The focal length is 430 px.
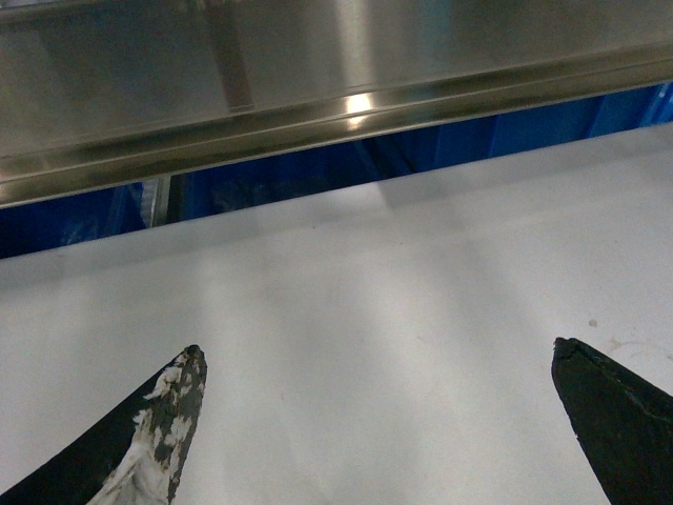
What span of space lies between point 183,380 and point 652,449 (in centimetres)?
8.7

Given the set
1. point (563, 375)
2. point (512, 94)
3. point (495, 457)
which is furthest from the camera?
point (512, 94)

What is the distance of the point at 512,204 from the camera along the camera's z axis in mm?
351

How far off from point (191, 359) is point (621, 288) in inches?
12.35

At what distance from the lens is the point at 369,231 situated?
0.336m

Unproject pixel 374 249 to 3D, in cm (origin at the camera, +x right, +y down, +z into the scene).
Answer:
(2.3, -1.0, 32.6)

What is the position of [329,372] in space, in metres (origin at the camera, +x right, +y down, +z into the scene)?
(-0.009, 0.070, 0.269)

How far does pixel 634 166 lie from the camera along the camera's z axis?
1.235 feet

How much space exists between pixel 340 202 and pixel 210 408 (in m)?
0.186

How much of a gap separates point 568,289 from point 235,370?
23.7 centimetres

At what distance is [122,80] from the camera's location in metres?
0.220

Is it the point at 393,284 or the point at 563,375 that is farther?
the point at 393,284

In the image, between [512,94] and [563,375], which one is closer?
[563,375]

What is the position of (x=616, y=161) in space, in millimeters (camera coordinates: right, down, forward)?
(246, -92, 381)

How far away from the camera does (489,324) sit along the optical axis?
287mm

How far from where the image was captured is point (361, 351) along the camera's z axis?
27.7cm

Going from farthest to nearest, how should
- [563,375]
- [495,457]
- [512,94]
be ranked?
[512,94], [495,457], [563,375]

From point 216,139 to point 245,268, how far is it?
9.8 cm

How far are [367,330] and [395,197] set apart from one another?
0.414 ft

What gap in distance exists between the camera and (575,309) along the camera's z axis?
0.961 feet

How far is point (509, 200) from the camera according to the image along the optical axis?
35.4 centimetres

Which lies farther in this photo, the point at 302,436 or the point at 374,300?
the point at 374,300

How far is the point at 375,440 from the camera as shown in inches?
9.62
